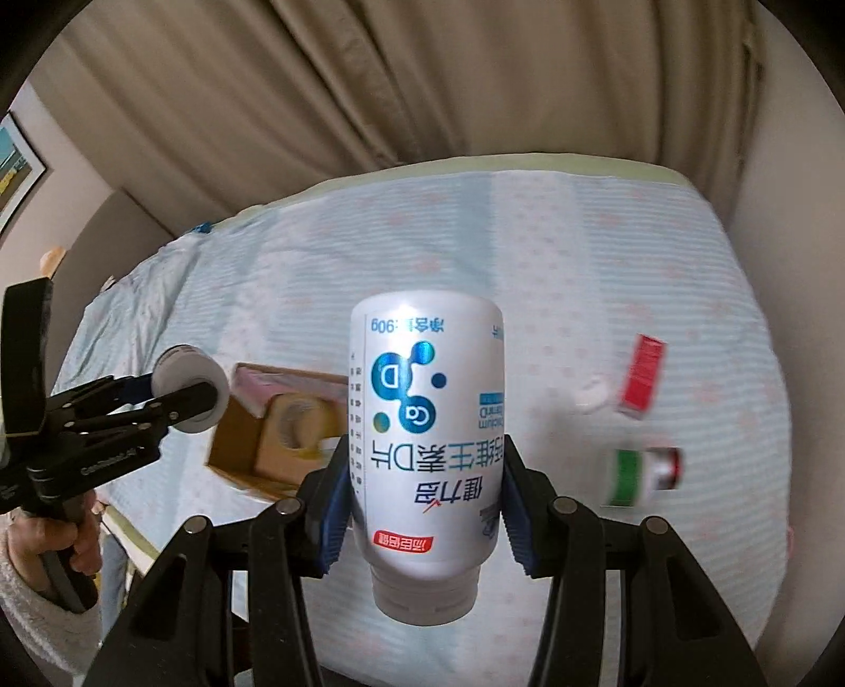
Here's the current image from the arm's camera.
A gripper closing on the white calcium tablet bottle at pixel (426,354) needs an opening of about 1.8 in.
Out of the white calcium tablet bottle at pixel (426,354) and the box at pixel (236,456), closest to the camera is the white calcium tablet bottle.
The estimated distance from the white calcium tablet bottle at pixel (426,354) to the box at pixel (236,456) is 19.5 in.
